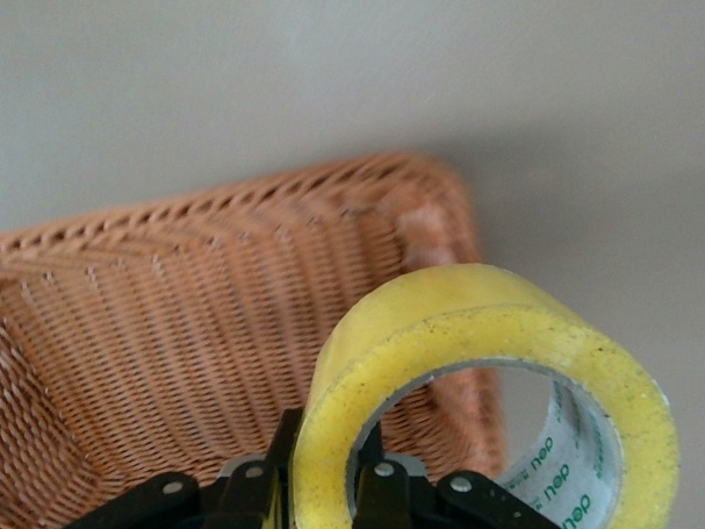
If I'm looking through this camera, how far away is the surface at (x=164, y=41)? (Unit: cm) 24.2
Give the pixel coordinates of the tape. (x=470, y=319)
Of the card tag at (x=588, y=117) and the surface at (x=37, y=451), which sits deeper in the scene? Not in the image
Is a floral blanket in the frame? No
